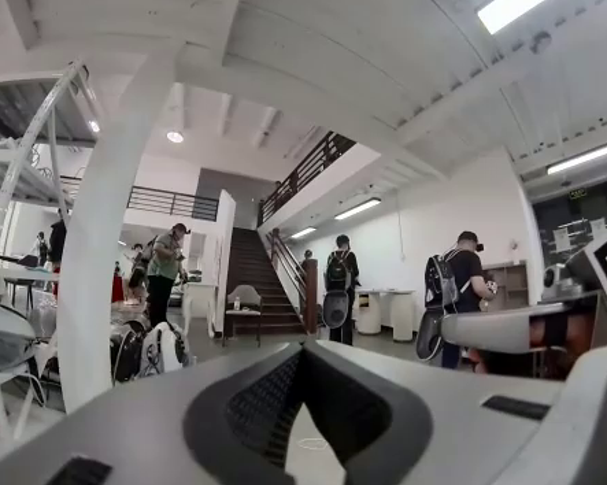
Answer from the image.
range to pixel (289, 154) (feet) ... 23.5
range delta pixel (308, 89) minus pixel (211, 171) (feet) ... -15.2
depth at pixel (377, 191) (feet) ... 11.6
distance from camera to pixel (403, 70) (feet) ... 4.3
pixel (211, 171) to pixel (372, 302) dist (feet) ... 19.7
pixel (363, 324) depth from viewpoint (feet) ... 10.5
